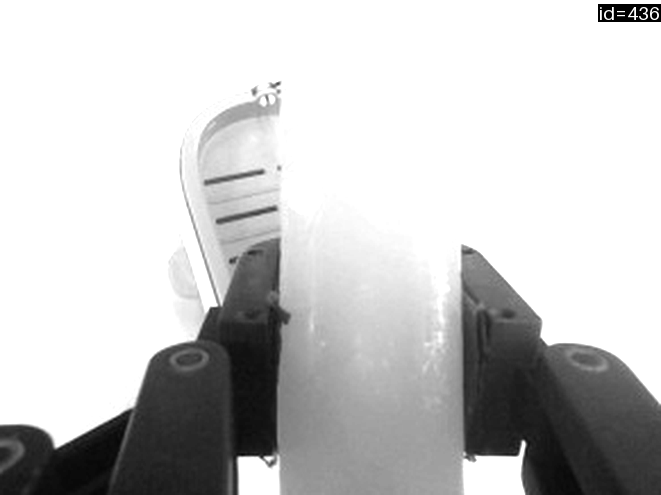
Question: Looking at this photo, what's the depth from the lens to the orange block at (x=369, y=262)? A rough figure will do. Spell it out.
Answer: Eight centimetres.

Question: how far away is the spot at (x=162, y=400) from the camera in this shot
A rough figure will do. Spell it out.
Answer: Six centimetres.

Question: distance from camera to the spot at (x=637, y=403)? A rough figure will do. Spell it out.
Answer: Six centimetres.

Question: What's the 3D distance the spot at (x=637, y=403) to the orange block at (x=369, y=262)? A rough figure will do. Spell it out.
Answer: Four centimetres.

